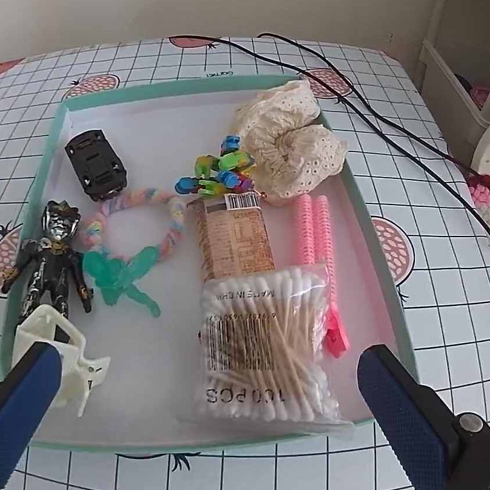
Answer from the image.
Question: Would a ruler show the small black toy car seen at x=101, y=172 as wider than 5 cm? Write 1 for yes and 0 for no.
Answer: 0

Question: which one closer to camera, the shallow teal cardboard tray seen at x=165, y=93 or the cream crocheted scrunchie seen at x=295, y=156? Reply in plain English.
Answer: The cream crocheted scrunchie is nearer.

